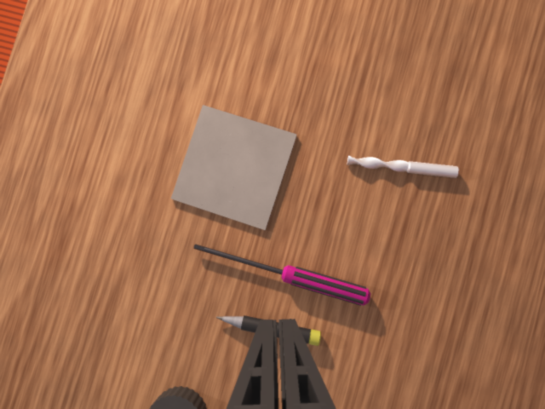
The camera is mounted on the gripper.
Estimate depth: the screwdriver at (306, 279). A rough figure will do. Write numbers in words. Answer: thirty-six centimetres
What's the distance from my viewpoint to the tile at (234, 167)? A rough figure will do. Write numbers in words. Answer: thirty-nine centimetres
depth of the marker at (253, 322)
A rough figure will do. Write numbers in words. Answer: thirty-seven centimetres
